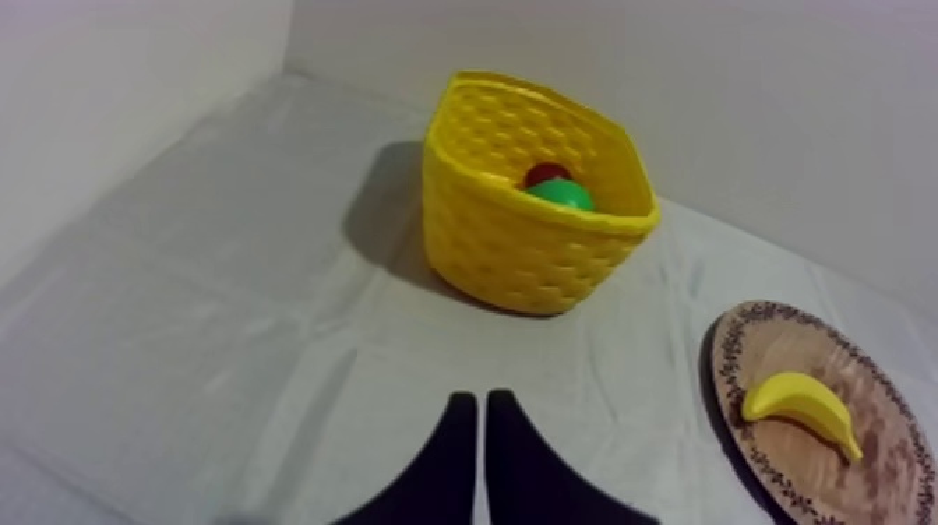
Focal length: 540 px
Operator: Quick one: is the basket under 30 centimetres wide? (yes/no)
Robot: Yes.
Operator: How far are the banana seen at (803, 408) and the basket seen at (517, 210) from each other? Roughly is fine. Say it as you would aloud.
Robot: Thirty centimetres.
